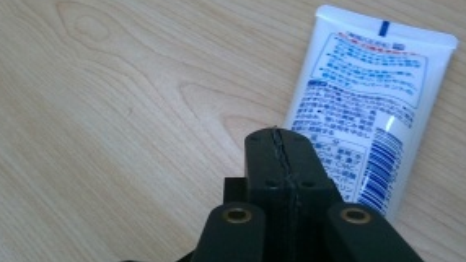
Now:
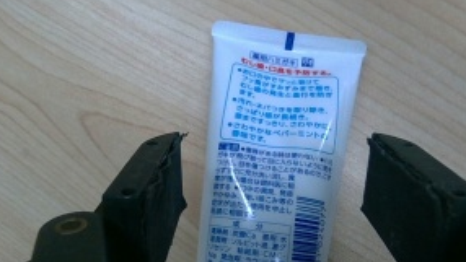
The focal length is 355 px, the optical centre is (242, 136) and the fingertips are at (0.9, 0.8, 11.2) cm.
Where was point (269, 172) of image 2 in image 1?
[352, 106]
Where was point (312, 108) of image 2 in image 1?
[399, 72]
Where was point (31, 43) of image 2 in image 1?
[150, 32]
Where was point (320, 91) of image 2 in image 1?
[408, 63]
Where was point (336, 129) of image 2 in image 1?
[421, 91]
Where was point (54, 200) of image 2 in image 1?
[146, 151]
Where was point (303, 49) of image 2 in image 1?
[396, 37]
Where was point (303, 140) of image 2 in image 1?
[388, 90]
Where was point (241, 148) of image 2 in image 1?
[329, 86]
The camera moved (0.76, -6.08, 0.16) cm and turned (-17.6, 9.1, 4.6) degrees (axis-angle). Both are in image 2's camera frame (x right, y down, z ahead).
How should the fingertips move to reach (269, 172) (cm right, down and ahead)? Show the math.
In image 1: (352, 106)
Lens distortion: small
Corrected for the turn = (352, 106) rotated by (17.6, -9.1, -4.6) degrees = (291, -14)
Disparity in y = -14 - 172 = -186 px
Pixels from centre = -14 - 136 = -150 px
Depth = (focal length * move down - pixels from centre * move ahead) / disparity = (355 * (-6.08) - (-150) * 0.16) / (-186) = (-2158.4 - (-24)) / (-186) = -2134.4 / (-186) = 11.5 cm
Right of the camera = (x - centre x) * depth / focal length = (269 - 242) * 11.5 / 355 = 0.9 cm
Down from the camera = (y - centre y) * depth / focal length = (172 - 136) * 11.5 / 355 = 1.2 cm
From the fingertips = (right, down, depth) - fingertips = (0.9, 1.2, 11.5) - (0.9, 0.8, 11.2) = (0.0, 0.4, 0.3) cm
Is that point where the fingertips would close? yes
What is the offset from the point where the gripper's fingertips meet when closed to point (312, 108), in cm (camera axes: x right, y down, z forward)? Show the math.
In image 1: (399, 72)
Lens distortion: small
Corrected for the turn = (399, 72) rotated by (17.6, -9.1, -4.6) degrees = (338, -55)
Disparity in y = -55 - 108 = -163 px
Pixels from centre = -55 - 136 = -191 px
Depth = (focal length * move down - pixels from centre * move ahead) / disparity = (355 * (-6.08) - (-191) * 0.16) / (-163) = (-2158.4 - (-30.56)) / (-163) = -2127.84 / (-163) = 13.1 cm
Right of the camera = (x - centre x) * depth / focal length = (312 - 242) * 13.1 / 355 = 2.6 cm
Down from the camera = (y - centre y) * depth / focal length = (108 - 136) * 13.1 / 355 = -1.0 cm
From the fingertips = (right, down, depth) - fingertips = (2.6, -1.0, 13.1) - (0.9, 0.8, 11.2) = (1.7, -1.8, 1.9) cm
Is that point where the fingertips would close? no
